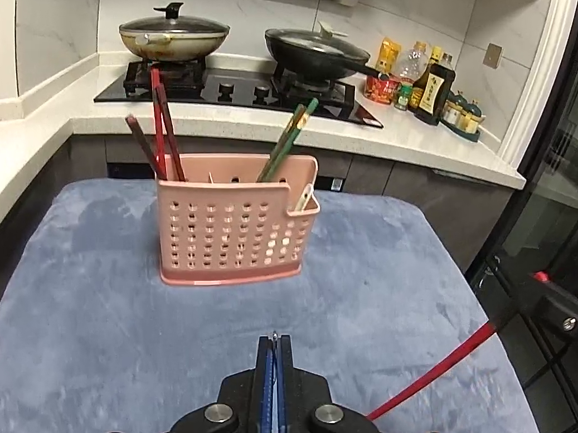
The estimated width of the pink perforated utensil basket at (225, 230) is 18.0 centimeters.
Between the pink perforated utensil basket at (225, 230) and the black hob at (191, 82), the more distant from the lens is the black hob.
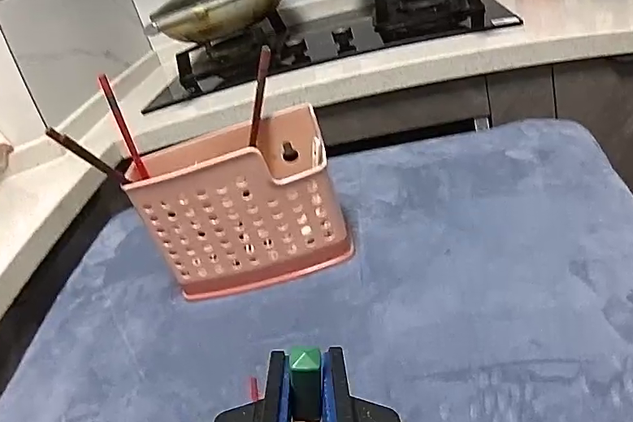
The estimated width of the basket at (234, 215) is 17.9 centimeters.
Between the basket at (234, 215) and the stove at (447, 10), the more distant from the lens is the stove.
